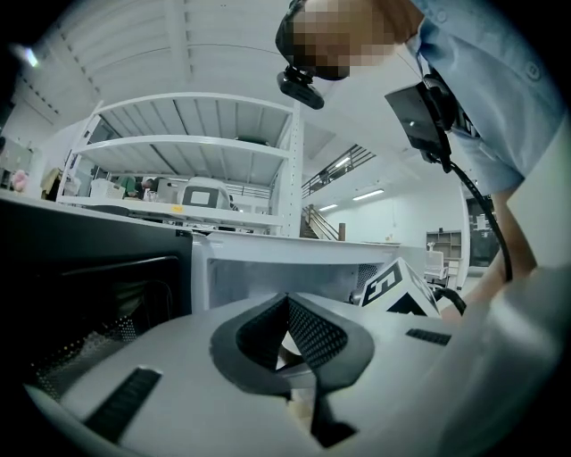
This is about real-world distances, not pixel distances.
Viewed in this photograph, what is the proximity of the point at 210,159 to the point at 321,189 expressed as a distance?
14.738 ft

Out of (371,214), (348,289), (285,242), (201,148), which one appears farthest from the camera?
(371,214)

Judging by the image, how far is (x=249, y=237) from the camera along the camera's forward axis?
0.151m

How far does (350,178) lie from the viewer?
370.5 cm

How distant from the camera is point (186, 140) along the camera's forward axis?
587mm

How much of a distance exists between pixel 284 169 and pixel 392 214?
12.963ft

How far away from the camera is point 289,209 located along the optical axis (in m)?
0.745

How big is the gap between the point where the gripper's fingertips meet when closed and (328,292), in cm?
30.4

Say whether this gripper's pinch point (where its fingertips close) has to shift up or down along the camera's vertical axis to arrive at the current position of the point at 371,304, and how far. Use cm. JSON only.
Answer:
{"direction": "down", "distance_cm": 2.2}

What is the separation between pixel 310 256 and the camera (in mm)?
170

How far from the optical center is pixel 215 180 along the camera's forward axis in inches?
31.66

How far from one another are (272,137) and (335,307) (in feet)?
4.648

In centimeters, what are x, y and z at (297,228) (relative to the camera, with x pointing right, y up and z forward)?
(6.9, 0.1, 75.5)

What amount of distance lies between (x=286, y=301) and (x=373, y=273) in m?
0.211

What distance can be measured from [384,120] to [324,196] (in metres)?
3.826

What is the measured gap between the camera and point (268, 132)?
1071 millimetres

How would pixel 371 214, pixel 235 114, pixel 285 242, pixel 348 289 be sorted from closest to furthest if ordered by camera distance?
pixel 285 242, pixel 348 289, pixel 235 114, pixel 371 214

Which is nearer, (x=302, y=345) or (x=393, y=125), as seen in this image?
(x=302, y=345)

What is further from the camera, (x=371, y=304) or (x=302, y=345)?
(x=371, y=304)

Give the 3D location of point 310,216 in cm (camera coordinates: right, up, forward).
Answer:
(109.8, 54.1, 569.1)

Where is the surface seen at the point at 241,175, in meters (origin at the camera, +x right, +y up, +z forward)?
(-0.386, 0.473, 1.108)

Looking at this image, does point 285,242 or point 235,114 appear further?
point 235,114

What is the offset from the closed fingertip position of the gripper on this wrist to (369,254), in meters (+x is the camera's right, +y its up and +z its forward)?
(0.129, 0.011, 0.086)

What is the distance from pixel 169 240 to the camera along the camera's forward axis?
0.085 m

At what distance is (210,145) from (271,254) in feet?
2.689

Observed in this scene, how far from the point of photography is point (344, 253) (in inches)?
7.21

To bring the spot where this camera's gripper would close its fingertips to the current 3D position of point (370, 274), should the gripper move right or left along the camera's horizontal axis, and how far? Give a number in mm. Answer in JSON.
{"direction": "right", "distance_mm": 160}
